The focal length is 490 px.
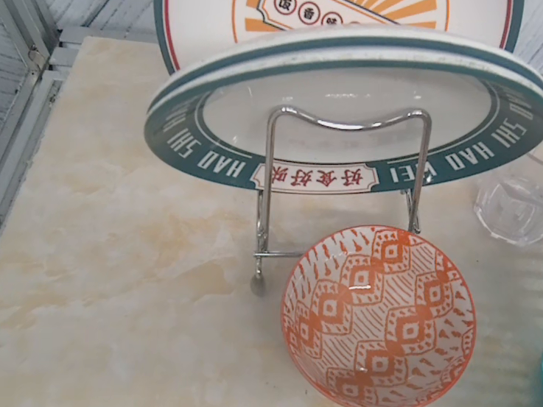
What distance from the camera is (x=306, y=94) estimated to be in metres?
0.251

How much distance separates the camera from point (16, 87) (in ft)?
1.713

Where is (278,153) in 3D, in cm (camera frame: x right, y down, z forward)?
(0.7, -2.6, 32.2)

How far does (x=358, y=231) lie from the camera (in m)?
0.313

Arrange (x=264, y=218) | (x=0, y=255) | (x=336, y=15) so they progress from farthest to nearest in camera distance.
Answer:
1. (x=0, y=255)
2. (x=264, y=218)
3. (x=336, y=15)

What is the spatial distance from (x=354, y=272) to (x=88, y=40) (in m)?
0.329

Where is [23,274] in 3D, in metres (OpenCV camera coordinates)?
(-0.170, 0.051, 0.369)

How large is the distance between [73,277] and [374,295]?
212mm

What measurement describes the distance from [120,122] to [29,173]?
0.079 m

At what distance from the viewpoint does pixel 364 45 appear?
0.173 metres

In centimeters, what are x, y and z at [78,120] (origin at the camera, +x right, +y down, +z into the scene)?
(-15.3, -5.8, 45.0)

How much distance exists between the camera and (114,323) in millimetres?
343

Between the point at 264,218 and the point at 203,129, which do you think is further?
the point at 264,218

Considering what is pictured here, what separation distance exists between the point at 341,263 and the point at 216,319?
9.4 centimetres

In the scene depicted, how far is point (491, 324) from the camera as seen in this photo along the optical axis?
1.069 ft

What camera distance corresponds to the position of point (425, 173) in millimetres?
329

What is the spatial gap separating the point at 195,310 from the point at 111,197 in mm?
115

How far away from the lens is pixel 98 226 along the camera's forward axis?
0.390 meters

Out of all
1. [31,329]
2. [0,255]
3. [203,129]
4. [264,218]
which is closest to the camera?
[203,129]

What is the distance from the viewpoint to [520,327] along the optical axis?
323 mm

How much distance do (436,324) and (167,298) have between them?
18.5cm

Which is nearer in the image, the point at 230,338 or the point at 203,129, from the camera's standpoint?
the point at 203,129

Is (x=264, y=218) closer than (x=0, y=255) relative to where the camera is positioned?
Yes
